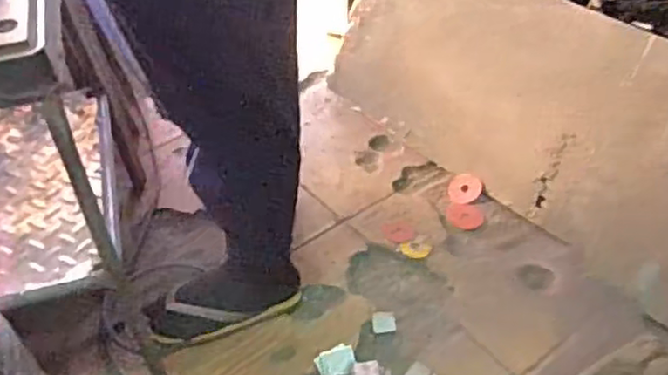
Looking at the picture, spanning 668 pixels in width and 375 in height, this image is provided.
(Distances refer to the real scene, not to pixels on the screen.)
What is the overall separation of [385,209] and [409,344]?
10.48 inches

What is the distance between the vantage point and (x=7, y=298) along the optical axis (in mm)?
768

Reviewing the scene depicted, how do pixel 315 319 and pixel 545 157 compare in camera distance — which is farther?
pixel 545 157

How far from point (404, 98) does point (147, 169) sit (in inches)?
20.32

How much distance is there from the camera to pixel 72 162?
72.7cm

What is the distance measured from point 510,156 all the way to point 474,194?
3.75 inches

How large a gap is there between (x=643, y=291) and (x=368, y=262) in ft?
1.409

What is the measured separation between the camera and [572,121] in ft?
3.578

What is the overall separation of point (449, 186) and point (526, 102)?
8.12 inches

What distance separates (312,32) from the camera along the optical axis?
159.6cm

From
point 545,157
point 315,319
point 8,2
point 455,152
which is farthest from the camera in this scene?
point 455,152

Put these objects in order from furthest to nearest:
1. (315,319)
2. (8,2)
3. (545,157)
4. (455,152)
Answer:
(455,152) > (545,157) > (315,319) > (8,2)

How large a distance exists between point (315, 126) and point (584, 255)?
568 millimetres

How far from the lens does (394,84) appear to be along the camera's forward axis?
1.322m

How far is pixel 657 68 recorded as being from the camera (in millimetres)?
974

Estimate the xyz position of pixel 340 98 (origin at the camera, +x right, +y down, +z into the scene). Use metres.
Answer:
(0.014, -0.194, 1.429)

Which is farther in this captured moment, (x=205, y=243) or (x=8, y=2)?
(x=205, y=243)

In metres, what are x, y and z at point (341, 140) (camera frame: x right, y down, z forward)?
(0.015, -0.093, 1.316)

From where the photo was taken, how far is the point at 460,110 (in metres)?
1.237

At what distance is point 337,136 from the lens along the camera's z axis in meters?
1.324

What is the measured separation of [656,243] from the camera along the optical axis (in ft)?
3.282

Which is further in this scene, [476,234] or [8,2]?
[476,234]

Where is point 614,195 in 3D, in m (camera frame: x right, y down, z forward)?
(0.445, 0.013, 1.047)
